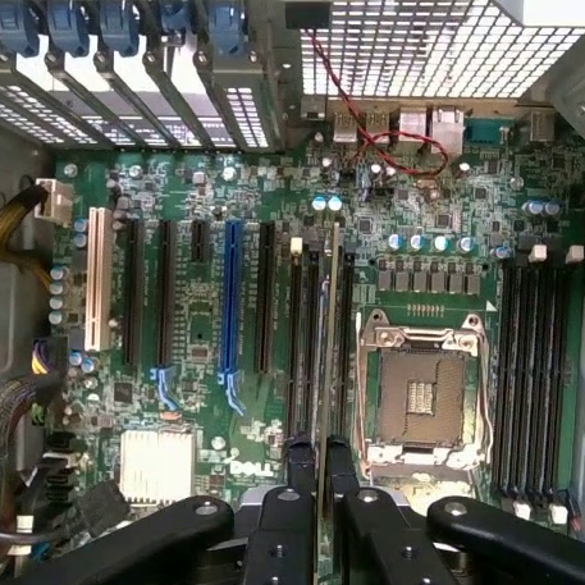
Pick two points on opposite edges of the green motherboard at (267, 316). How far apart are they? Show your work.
Physical size ≈ 27.0 cm
Endpoints: (57, 318), (502, 314)
Size in the image = √((502 − 57)² + (318 − 314)²) = 445 px
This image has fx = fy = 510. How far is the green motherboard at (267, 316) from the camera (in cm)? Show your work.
Distance = focal length × physical size ÷ size in the image = 510 × 27.0 ÷ 445 = 30.9 cm
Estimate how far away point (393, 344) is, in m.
0.299
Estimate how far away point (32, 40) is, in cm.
19.1
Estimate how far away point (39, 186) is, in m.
0.269
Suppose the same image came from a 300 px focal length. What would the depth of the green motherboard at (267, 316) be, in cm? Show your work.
Distance = focal length × physical size ÷ size in the image = 300 × 27.0 ÷ 445 = 18.2 cm
